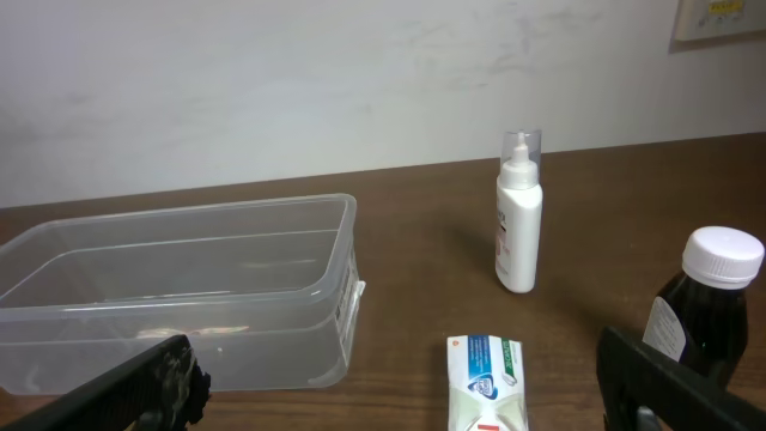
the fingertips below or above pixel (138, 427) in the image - Above
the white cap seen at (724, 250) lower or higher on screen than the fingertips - Higher
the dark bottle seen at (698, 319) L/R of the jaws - Right
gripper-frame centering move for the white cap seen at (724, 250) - Right 17.1 centimeters / down 2.5 centimeters
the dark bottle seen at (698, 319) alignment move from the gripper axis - Right 17.4 centimeters / down 6.8 centimeters
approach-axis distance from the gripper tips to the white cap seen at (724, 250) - 9.6 centimeters
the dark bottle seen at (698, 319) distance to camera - 21.0 centimeters
